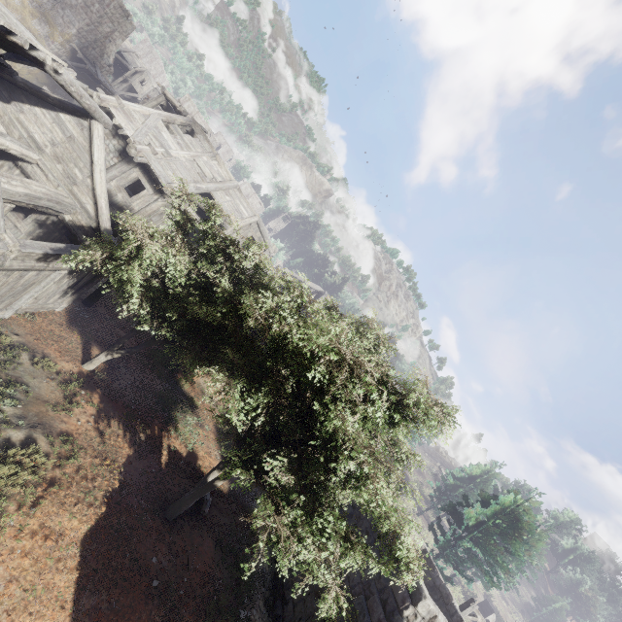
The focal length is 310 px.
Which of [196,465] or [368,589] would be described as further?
[196,465]

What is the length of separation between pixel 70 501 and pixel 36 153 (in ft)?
39.6

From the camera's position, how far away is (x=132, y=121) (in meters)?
15.0

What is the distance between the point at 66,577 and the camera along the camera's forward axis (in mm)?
6227

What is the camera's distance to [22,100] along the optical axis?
11383 millimetres

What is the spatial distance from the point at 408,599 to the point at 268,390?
692 cm

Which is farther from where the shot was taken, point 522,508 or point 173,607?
point 522,508

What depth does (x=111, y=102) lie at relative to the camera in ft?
47.0

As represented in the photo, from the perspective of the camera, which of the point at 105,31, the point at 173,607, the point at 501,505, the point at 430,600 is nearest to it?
the point at 173,607

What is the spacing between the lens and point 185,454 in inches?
464

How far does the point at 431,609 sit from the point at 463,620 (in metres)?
5.68

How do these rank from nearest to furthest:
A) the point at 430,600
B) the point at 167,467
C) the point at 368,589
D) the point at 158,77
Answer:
1. the point at 430,600
2. the point at 368,589
3. the point at 167,467
4. the point at 158,77

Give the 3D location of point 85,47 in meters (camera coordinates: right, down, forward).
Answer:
(-18.36, -21.44, 25.27)

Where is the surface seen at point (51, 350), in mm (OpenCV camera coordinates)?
(-8960, 1357, 10719)

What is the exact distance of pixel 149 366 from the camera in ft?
49.3

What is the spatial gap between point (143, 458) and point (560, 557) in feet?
349

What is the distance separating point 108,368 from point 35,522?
6.49 meters

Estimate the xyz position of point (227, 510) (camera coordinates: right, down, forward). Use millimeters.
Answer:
(-3025, 7270, 11320)

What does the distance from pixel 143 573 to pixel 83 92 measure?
1437 centimetres

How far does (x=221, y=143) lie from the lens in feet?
257

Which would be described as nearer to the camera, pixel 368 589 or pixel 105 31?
pixel 368 589

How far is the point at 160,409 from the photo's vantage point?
12477mm

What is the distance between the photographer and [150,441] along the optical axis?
35.4 feet
